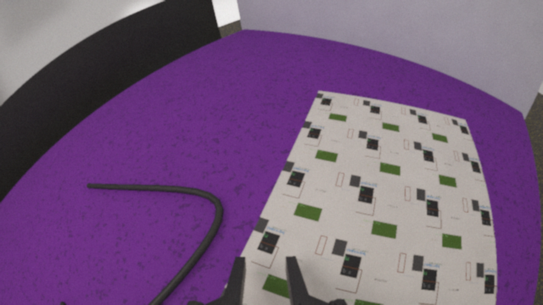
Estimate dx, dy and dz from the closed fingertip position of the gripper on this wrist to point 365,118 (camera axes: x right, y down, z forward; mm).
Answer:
(111, -109, 110)

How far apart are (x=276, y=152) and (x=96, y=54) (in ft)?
1.909

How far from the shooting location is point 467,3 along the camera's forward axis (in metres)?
0.194

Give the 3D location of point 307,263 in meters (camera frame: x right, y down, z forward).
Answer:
(0.025, 0.077, 0.140)

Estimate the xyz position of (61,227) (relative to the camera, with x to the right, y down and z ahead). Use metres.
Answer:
(-0.260, 0.093, 0.176)

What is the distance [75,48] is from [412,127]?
0.728 metres

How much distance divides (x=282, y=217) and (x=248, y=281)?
0.185 ft

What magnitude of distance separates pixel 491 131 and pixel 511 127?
0.206 ft

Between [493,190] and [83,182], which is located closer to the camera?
[493,190]

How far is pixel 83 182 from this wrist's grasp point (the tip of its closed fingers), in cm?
27.3

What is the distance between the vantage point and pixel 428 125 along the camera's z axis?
215mm

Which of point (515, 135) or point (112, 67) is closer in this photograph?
point (515, 135)

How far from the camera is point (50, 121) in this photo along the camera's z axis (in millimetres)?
387

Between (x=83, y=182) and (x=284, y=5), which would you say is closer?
(x=83, y=182)

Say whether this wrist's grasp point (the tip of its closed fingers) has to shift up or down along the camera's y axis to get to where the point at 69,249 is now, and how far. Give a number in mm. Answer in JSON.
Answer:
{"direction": "down", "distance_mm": 37}

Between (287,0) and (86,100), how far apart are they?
23.23 inches

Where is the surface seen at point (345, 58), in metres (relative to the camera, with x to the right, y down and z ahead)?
(0.132, -0.166, 0.356)

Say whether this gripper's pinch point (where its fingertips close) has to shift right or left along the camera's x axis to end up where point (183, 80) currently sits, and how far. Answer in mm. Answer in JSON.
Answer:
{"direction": "left", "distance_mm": 160}

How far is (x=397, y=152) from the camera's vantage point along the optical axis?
0.641ft

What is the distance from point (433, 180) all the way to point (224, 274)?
19.5 cm

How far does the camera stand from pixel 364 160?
19.5 centimetres

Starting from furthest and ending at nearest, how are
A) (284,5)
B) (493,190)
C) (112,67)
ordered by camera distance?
1. (112,67)
2. (284,5)
3. (493,190)

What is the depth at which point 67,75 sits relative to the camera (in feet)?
1.261

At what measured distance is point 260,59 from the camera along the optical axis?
15.36 inches

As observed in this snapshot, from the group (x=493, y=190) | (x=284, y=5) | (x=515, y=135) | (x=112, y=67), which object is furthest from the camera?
(x=112, y=67)

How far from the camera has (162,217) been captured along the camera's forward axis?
0.589 feet

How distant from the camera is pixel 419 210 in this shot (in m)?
0.150
